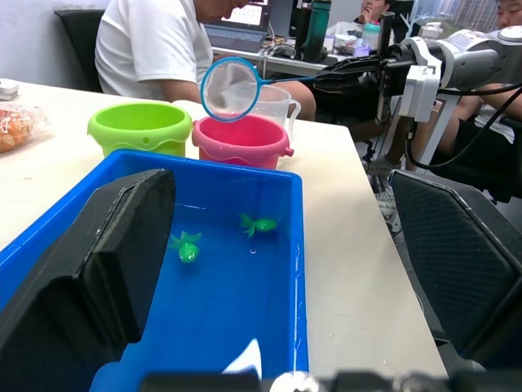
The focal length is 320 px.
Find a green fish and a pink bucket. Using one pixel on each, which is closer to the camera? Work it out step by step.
Green fish: pixel (263, 224), depth ≈ 33.3 cm
Pink bucket: pixel (256, 135), depth ≈ 41.5 cm
Comparison: 33.3 < 41.5
Answer: green fish
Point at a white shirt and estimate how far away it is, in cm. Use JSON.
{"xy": [151, 40], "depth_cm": 83.8}
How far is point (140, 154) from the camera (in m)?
0.332
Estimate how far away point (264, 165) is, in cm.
35.1
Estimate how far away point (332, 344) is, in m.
0.252
